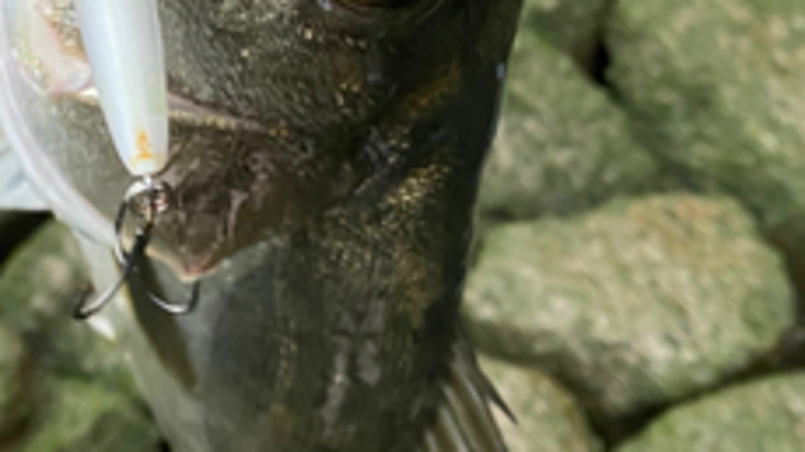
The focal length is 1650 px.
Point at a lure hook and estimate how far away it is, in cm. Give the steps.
Location: (138, 250)
Edge pixels: (103, 310), (152, 180)
Apparent size = sqrt((152 - 103)**2 + (310 - 180)**2) = 139 px
Actual size ~ 2.2 cm
Distance = focal length * actual size / apparent size = 1650 * 2.2 / 139 = 26.1 cm
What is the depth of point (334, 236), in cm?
30.4
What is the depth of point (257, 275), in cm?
31.7
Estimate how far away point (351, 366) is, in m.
0.337
